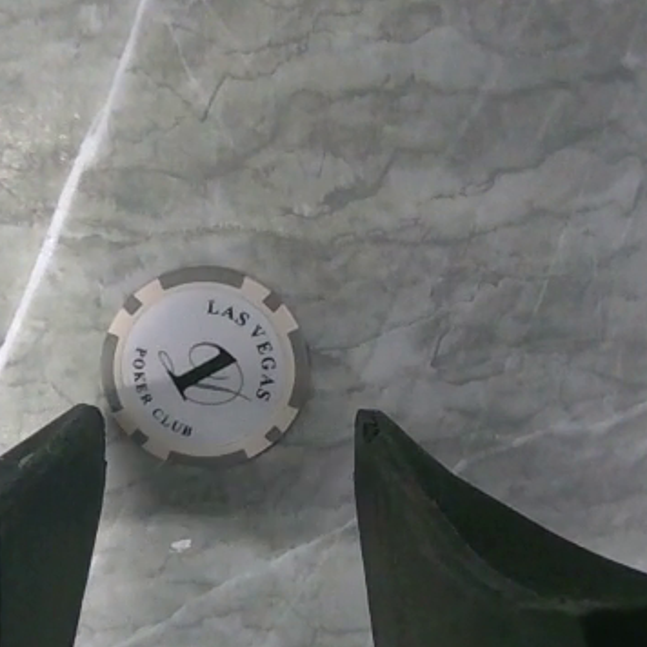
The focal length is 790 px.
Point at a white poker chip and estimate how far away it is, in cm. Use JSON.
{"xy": [200, 348], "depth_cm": 15.4}
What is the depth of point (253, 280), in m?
0.152
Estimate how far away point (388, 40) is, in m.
0.143
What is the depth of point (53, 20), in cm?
14.1
